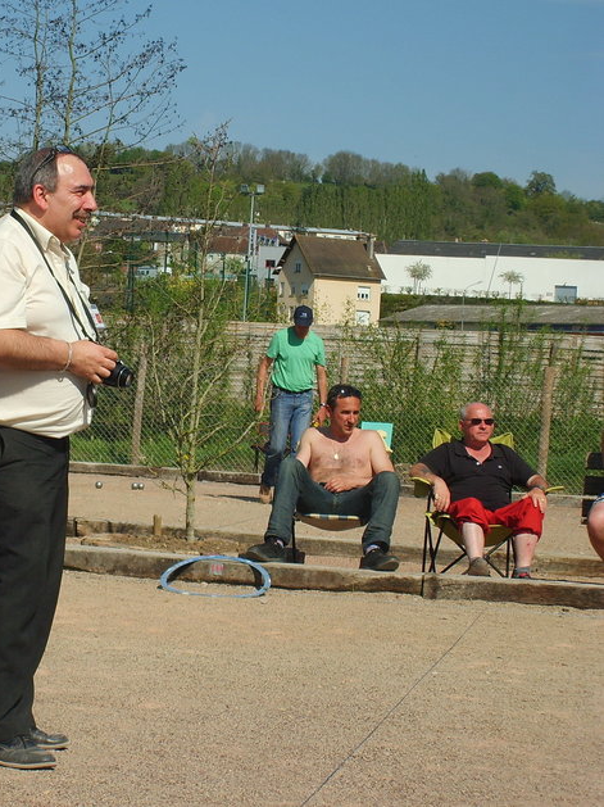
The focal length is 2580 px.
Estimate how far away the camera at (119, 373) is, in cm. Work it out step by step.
Edge pixels: (124, 363), (107, 387)
Real size ≈ 7.8 cm
Size in the image = √((124 - 107)² + (387 - 363)²) = 29 px
Distance = focal length × real size / size in the image = 2580 × 7.8 / 29 = 693.9 cm
